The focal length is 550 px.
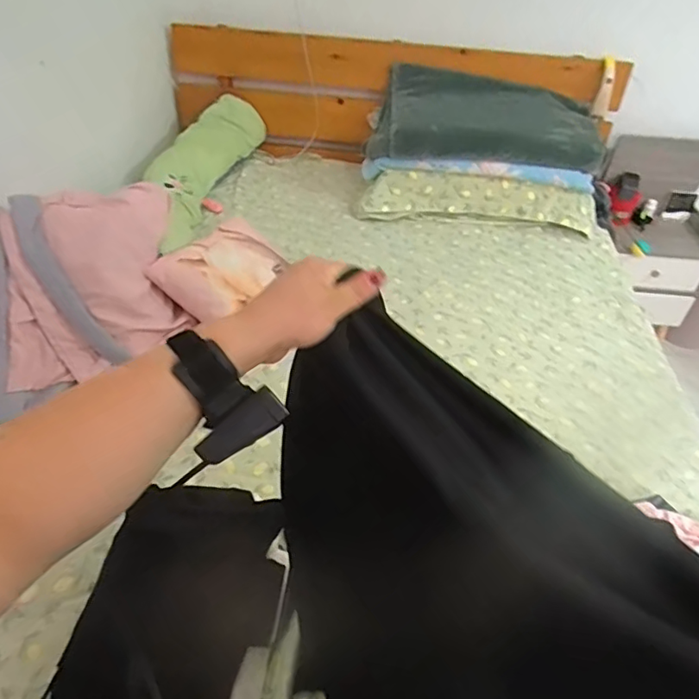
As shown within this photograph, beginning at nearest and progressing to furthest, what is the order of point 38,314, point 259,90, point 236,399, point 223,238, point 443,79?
point 236,399, point 38,314, point 223,238, point 443,79, point 259,90

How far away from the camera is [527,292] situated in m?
1.409

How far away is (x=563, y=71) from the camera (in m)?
1.670

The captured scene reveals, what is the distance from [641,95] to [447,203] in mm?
1099

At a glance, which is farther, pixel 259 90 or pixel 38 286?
pixel 259 90

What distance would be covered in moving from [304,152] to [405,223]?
46.2 cm

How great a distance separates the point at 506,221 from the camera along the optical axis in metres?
1.620

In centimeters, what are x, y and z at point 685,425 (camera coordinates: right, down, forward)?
(67.5, 15.2, 109.6)

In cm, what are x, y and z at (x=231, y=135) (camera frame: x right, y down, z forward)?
(-38.6, -70.3, 178.9)

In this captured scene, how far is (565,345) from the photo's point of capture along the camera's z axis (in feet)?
4.126

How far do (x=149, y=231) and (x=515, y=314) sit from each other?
858 millimetres

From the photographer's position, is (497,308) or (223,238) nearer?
(223,238)

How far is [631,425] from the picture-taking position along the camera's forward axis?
107.5 centimetres

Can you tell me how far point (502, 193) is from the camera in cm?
158.5

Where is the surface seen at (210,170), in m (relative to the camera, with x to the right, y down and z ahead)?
(-0.431, -0.558, 1.699)

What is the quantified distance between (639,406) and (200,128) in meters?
1.458

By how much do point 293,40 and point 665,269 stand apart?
1411 millimetres

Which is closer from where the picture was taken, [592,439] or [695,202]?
[592,439]

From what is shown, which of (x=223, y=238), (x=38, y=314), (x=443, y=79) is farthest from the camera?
(x=443, y=79)

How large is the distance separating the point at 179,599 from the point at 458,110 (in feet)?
4.601

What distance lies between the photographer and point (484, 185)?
5.168ft

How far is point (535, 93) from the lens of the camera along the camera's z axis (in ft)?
5.283

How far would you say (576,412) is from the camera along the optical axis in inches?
43.21
